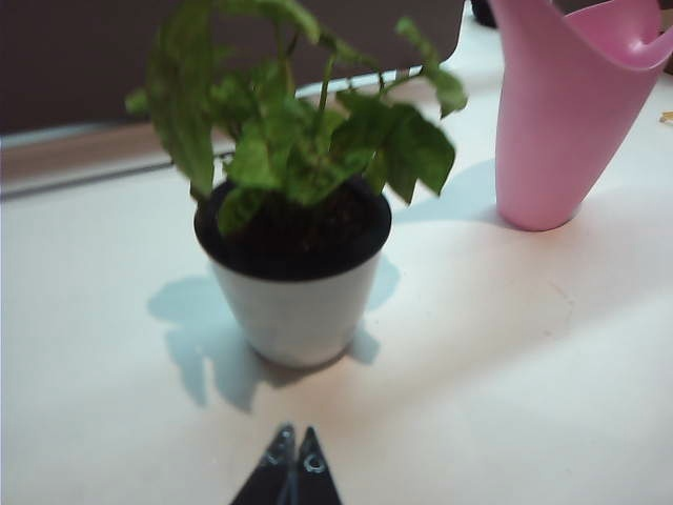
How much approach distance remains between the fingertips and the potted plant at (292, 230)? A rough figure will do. 225 mm
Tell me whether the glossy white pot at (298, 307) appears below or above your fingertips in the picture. Above
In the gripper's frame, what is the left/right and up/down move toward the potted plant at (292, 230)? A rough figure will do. Left by 29 mm / down by 64 mm
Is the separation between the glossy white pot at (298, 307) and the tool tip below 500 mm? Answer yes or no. Yes
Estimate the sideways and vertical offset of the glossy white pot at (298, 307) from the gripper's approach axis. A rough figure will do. Left by 23 mm / down by 97 mm
